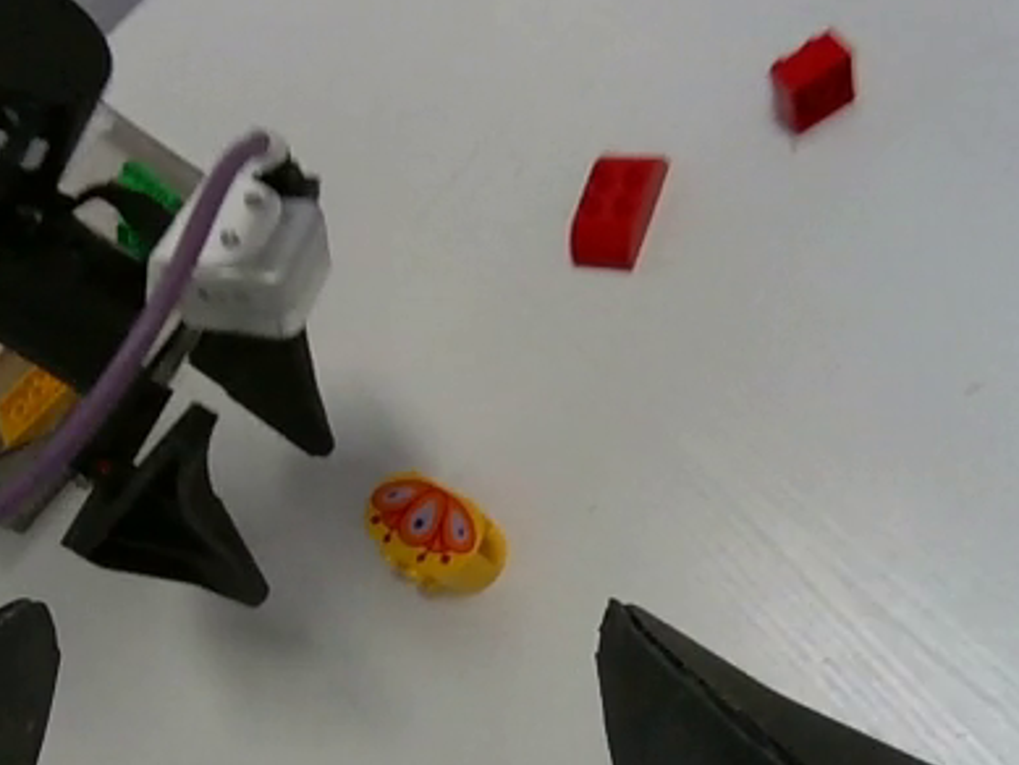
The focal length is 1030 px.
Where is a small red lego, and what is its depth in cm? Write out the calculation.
Pixel: (815, 90)
Opposite edges: (794, 53), (832, 113)
Span in the image = sqrt((832 - 794)^2 + (113 - 53)^2) = 71 px
True span ≈ 3.4 cm
Depth = focal length * true span / span in the image = 1030 * 3.4 / 71 = 49.3 cm
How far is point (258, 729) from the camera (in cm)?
50.2
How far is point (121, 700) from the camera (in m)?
0.548
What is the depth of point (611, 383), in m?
0.486
